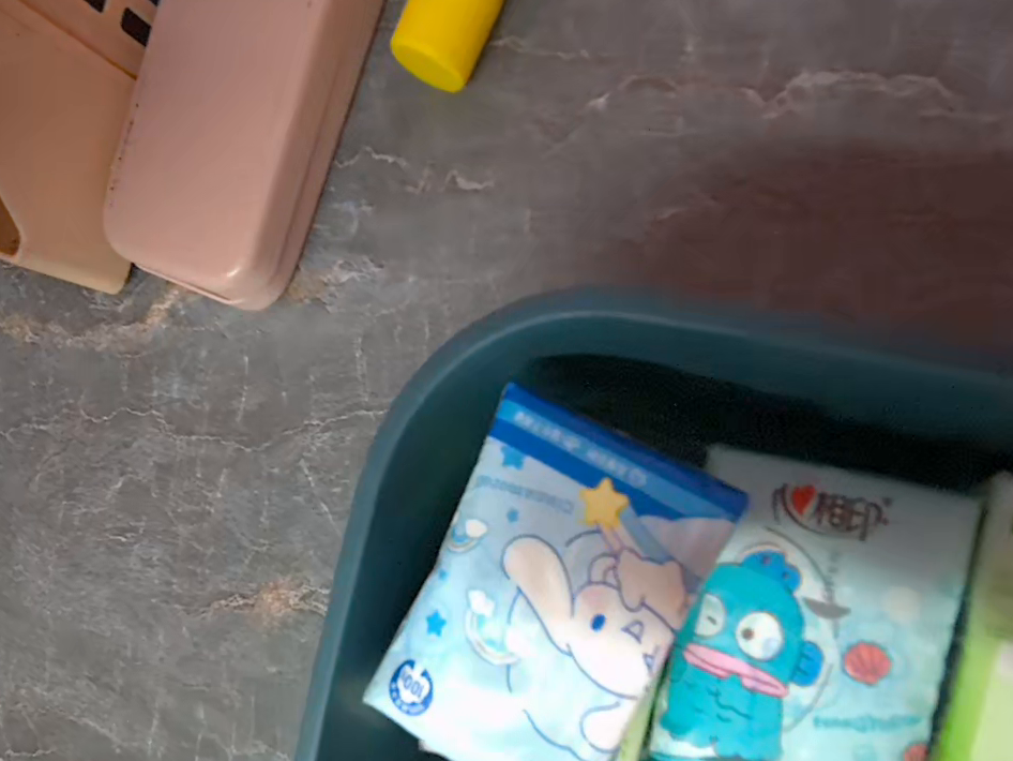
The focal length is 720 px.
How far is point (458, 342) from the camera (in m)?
0.150
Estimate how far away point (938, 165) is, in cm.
17.5
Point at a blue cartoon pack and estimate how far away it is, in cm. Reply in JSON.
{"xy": [590, 530], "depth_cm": 14.3}
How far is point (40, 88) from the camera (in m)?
0.222
